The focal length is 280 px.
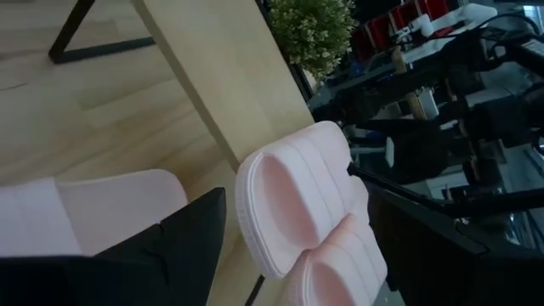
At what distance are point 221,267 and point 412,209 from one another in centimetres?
34.8

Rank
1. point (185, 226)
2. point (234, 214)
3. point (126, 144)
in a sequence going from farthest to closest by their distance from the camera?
point (234, 214), point (126, 144), point (185, 226)

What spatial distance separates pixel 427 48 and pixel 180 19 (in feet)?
7.49

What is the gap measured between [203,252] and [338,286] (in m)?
0.21

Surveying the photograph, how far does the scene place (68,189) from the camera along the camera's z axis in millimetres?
238

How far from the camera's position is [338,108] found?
71.0cm

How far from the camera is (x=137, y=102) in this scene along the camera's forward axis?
0.35 meters

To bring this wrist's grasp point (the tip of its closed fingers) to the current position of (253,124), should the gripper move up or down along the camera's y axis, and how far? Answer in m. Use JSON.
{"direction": "up", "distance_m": 0.051}

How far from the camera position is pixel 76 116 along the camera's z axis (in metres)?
0.29

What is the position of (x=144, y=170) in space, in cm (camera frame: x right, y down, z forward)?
(-14.3, 1.6, 30.3)

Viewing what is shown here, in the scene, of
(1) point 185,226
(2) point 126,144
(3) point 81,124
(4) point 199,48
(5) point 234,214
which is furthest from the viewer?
(5) point 234,214

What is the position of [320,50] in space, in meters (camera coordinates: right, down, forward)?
(0.087, -0.198, 0.516)

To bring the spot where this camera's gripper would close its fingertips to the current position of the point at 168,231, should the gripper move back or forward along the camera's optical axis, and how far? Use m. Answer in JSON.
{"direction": "back", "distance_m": 0.040}

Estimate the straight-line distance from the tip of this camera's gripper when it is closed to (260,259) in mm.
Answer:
124

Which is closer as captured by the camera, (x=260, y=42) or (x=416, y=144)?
(x=260, y=42)

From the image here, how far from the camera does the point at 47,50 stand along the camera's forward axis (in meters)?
0.28

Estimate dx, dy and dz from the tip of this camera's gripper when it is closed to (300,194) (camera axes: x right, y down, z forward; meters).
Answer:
(0.013, 0.015, 0.133)

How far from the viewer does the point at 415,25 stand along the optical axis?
6.809 feet

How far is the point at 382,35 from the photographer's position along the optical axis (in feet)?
11.59

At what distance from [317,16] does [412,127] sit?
193.4 cm

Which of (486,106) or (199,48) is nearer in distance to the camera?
(199,48)

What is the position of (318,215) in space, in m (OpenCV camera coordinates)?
(0.040, 0.054, 0.248)

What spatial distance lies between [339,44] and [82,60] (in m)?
0.42

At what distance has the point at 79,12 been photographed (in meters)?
0.24

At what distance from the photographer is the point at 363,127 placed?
2452 millimetres

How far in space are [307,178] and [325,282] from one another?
0.321ft

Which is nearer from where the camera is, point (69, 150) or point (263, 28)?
point (69, 150)
